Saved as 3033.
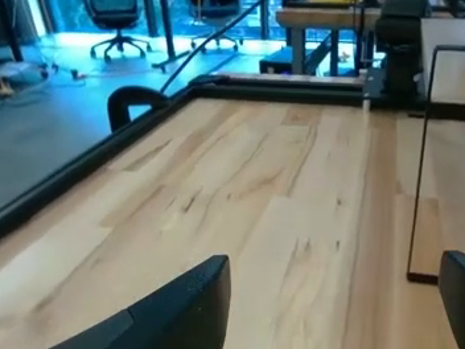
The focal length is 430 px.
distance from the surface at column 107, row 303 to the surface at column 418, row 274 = 24.8 cm.
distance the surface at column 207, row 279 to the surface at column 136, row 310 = 1.7 cm.
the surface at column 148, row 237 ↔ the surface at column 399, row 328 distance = 24.0 cm.
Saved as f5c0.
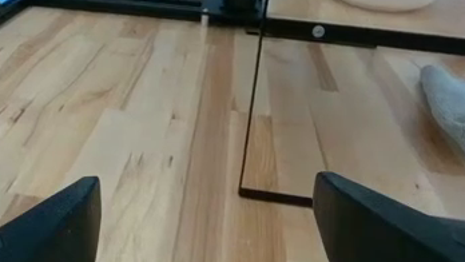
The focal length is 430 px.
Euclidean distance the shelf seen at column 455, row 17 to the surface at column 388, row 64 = 34.3 cm.
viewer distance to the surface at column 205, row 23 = 73.4 cm.
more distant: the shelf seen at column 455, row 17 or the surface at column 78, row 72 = The surface at column 78, row 72.
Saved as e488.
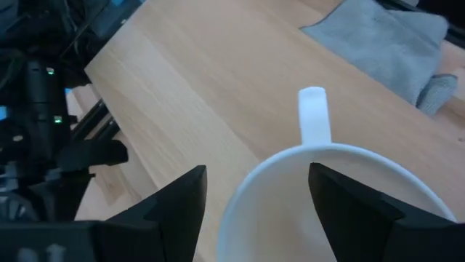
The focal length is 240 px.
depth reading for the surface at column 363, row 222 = 6.7 cm.
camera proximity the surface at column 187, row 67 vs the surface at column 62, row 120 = The surface at column 187, row 67.
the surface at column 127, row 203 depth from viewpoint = 40.5 cm.
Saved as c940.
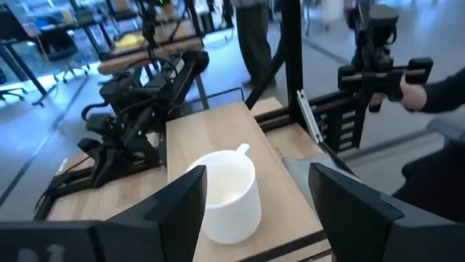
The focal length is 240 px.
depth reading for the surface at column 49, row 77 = 395.8 cm.
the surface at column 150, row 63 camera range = 170.7 cm.
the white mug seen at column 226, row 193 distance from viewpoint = 31.2 cm.
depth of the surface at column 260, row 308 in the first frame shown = 31.9 cm.
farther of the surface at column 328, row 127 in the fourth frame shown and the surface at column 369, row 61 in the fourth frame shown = The surface at column 328, row 127 in the fourth frame shown.
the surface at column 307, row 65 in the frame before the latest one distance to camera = 20.1 cm.
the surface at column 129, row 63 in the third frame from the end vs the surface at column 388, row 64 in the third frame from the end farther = The surface at column 388, row 64 in the third frame from the end.
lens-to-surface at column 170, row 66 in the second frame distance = 57.1 cm.
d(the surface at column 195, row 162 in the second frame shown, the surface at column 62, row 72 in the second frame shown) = 23.2 cm.
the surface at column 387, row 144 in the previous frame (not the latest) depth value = 15.8 cm.
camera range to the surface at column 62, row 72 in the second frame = 50.9 cm.
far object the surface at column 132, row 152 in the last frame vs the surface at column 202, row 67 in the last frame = The surface at column 202, row 67 in the last frame.
